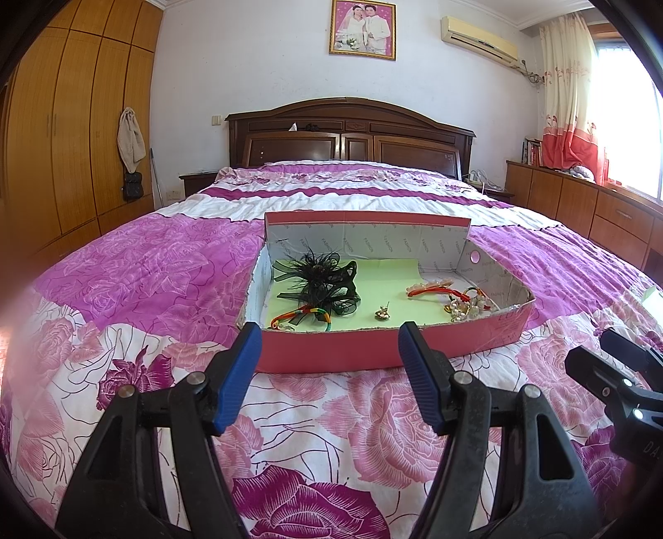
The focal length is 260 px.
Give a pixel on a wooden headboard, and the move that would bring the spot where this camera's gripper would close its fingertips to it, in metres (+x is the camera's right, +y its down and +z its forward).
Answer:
(352, 133), offset (0.196, -1.042, 1.639)

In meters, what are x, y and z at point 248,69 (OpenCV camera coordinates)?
(-0.652, -1.605, 1.562)

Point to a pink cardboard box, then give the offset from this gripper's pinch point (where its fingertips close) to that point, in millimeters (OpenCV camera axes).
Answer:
[373,350], offset (34, 28, 46)

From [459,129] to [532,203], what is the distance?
2.895 feet

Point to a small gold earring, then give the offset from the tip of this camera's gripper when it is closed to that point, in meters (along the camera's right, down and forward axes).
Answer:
[382, 314], offset (0.055, 0.015, 0.117)

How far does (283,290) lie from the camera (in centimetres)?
29.4

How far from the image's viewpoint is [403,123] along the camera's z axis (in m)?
1.751

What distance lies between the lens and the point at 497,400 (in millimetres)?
61

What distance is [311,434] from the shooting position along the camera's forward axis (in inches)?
5.28

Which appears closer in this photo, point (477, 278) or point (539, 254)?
point (477, 278)

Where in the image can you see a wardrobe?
(75,125)

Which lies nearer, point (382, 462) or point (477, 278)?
point (382, 462)

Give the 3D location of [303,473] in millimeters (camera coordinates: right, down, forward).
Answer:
(-13, 117, 107)

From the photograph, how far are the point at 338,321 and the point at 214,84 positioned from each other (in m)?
2.299

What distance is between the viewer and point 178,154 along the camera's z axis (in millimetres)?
1857

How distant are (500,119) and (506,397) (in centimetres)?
265.2

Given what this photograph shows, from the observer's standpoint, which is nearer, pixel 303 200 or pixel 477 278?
pixel 477 278

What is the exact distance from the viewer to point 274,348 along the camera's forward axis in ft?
0.561

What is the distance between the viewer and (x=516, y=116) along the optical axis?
164.2cm

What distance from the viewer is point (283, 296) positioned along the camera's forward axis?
281 mm

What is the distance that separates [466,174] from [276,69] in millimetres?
1843

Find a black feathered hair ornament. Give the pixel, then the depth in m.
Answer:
[319, 280], 0.252 m
